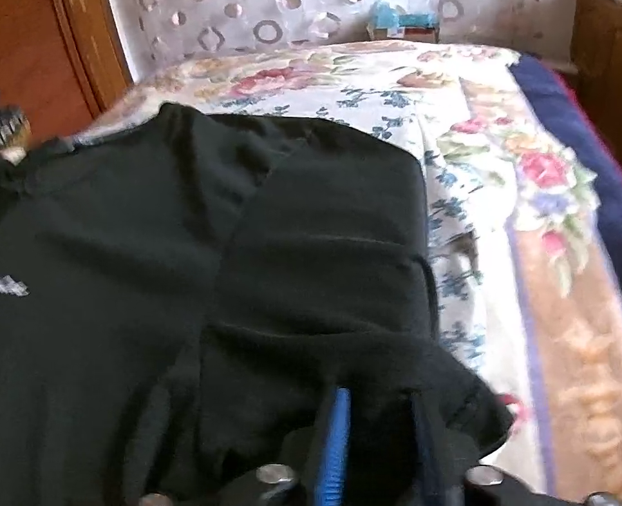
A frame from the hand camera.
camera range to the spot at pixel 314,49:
129.0 cm
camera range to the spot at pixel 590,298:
36.1 cm
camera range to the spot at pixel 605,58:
121.5 cm
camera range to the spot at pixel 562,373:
30.6 cm
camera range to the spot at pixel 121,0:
177.4 cm
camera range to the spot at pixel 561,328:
34.1 cm
